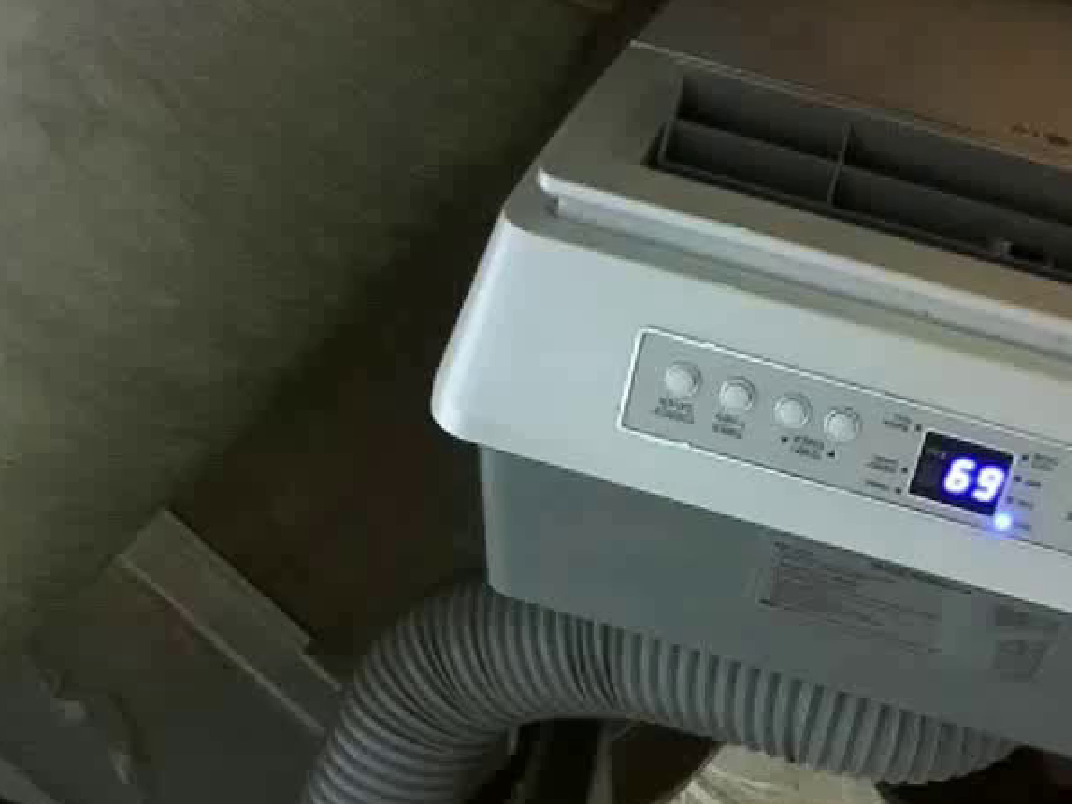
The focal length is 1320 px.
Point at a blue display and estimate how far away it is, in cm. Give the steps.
Position in the image: (964, 468)
Endpoints: (918, 462), (1005, 487)
Span in pixels = √((1005 - 918)² + (487 - 462)²) = 91 px
Real span ≈ 4.0 cm
Distance from the camera = focal length × real span / span in pixels = 1320 × 4.0 / 91 = 58.0 cm
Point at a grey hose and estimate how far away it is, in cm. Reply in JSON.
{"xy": [484, 666], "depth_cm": 97.9}
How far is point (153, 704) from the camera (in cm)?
164.0
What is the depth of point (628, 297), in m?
0.58
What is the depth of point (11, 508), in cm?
89.7
